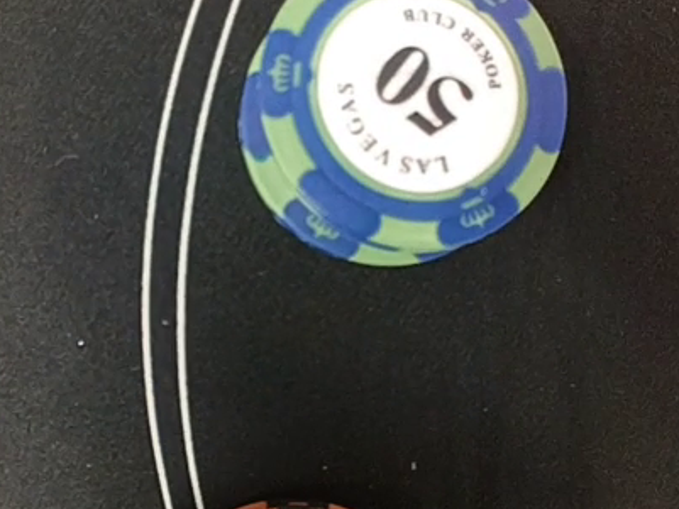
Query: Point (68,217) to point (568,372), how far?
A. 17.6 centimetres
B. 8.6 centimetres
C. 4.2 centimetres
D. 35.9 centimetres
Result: B
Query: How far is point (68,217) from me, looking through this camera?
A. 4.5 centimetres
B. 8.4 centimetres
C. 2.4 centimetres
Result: B
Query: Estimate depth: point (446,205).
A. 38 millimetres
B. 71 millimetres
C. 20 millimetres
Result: B
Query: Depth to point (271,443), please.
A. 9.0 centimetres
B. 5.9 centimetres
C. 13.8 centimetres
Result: A
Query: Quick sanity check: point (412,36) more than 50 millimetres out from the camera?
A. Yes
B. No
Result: A
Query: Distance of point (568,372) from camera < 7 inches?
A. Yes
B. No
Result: A
